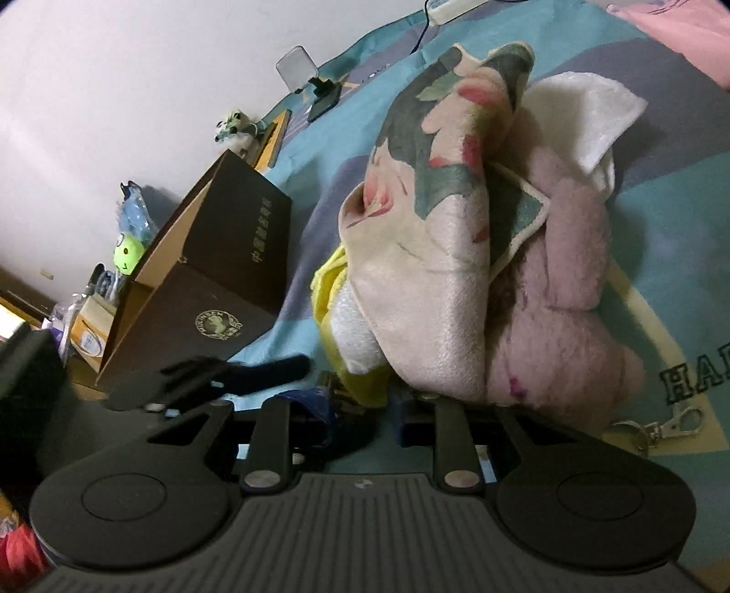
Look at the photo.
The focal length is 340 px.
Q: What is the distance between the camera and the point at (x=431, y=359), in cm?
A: It's 9.2 cm away.
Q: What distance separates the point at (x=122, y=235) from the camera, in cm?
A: It's about 72.4 cm away.
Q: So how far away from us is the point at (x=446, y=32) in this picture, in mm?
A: I'd say 367 mm.
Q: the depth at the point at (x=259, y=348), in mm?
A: It's about 302 mm away.
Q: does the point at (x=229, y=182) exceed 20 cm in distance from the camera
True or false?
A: True.
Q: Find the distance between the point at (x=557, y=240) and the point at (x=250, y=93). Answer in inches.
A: Estimated: 30.2 in.
